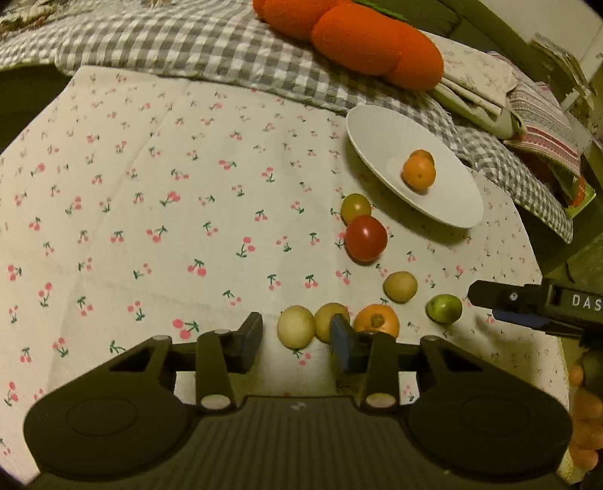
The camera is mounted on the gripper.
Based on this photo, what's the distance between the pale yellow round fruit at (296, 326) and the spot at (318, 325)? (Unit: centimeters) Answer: 1.8
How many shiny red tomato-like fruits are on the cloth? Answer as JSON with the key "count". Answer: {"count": 1}
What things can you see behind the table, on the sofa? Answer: Orange plush object, checkered cloth, cushions
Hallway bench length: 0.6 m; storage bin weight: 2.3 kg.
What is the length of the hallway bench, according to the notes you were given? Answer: The hallway bench is 0.6 m long.
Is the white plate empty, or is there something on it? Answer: Not empty
